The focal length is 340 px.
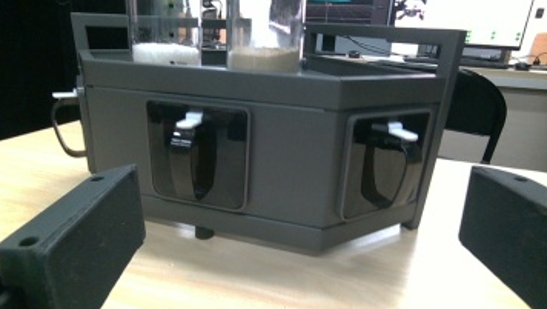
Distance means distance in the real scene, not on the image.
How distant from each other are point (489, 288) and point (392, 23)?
5.851 feet

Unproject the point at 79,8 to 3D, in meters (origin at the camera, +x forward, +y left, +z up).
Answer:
(1.419, 0.836, 0.628)

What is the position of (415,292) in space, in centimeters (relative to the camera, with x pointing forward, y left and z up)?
(22.0, -9.3, -9.1)

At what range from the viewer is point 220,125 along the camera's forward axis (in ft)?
0.79

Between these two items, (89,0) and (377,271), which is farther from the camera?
(89,0)

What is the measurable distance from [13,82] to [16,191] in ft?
4.50

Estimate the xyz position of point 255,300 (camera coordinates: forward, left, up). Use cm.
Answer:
(20.5, 1.1, -9.0)

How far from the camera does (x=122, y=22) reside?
0.38 metres

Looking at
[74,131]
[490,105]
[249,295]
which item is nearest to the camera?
[249,295]

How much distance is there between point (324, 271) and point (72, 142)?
0.40m

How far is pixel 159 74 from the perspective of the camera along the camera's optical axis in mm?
244

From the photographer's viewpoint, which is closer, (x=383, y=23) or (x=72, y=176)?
(x=72, y=176)

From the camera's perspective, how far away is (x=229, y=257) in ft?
0.80

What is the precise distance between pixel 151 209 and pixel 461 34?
0.928ft

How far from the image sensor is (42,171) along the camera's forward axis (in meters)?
0.36

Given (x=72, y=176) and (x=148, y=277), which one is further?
(x=72, y=176)

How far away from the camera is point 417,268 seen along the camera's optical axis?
246mm

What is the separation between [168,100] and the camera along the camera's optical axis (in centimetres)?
24.7

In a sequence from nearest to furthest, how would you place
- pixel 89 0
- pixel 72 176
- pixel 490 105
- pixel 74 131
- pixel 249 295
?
pixel 249 295, pixel 72 176, pixel 74 131, pixel 490 105, pixel 89 0

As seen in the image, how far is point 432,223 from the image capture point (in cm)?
31.1

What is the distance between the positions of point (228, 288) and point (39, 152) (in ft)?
1.11

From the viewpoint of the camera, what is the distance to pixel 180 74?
0.784 ft

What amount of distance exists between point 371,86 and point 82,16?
1.036 feet
